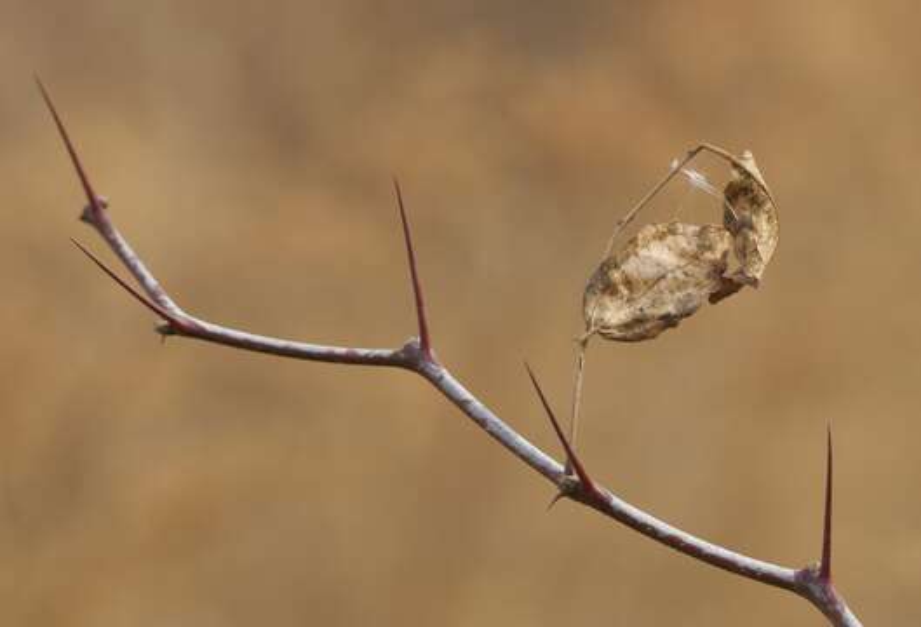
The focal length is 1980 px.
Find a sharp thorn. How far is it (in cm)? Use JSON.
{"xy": [415, 276], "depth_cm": 20.8}
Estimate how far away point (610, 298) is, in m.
0.229
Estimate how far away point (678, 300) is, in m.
0.228
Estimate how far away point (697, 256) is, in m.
0.228
